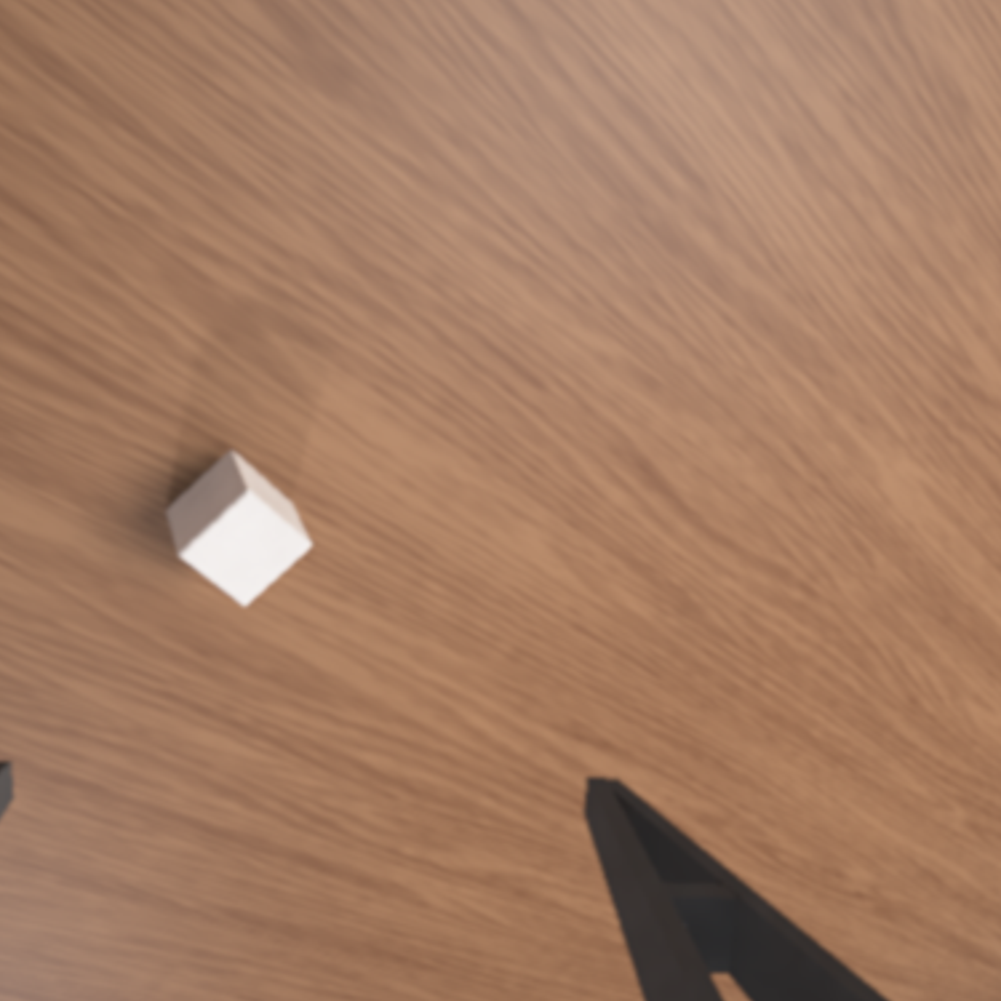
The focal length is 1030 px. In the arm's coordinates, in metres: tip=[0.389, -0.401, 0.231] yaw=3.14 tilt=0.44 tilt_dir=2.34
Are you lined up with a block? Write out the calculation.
Block: pixel (236, 529)
Spot straight below the gripper: (139, 319)
Gap right in the image ≈ 0.019 m
Gap up in the image ≈ -0.055 m
Image right, in the arm's axes = (cos(yaw), sin(yaw)) = (cos(3.14), sin(3.14)) = (-1.000, 0.002)
Image up, in the arm's axes = (-sin(yaw), cos(yaw)) = (-0.002, -1.000)
Move = gap right × image right + gap up × image up = 0.019 × (-1.000, 0.002) + (-0.055) × (-0.002, -1.000) = (-0.019, 0.055) m
Target = tip + move = (0.389, -0.401) + (-0.019, 0.055) = (0.370, -0.346) m
Distance to move = √((-0.019)² + 0.055²) = 0.058 m
Lined up (within 0.02 m)? 0.058 ≥ 0.02, so no
